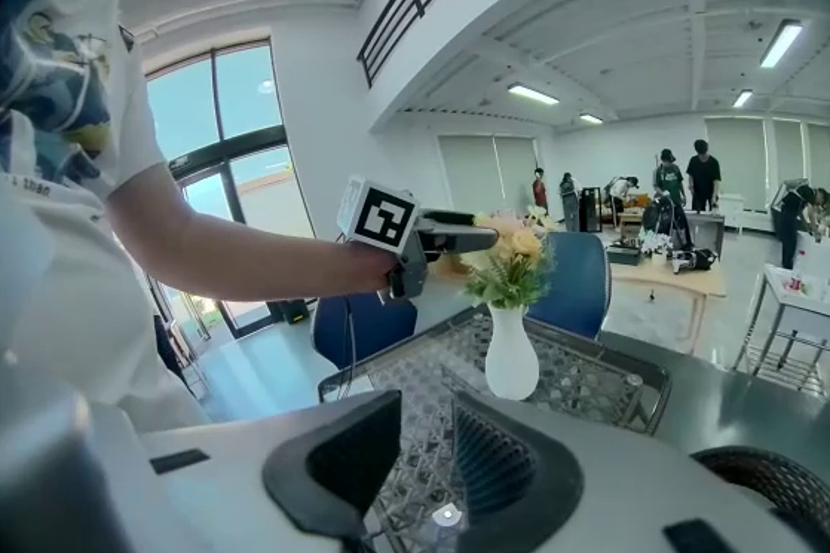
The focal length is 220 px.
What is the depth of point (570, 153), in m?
5.06
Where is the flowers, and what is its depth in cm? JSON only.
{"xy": [508, 260], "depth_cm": 30.0}
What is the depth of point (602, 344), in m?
0.45
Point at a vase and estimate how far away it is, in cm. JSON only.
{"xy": [511, 357], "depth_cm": 36.9}
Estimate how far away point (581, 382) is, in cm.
40.1
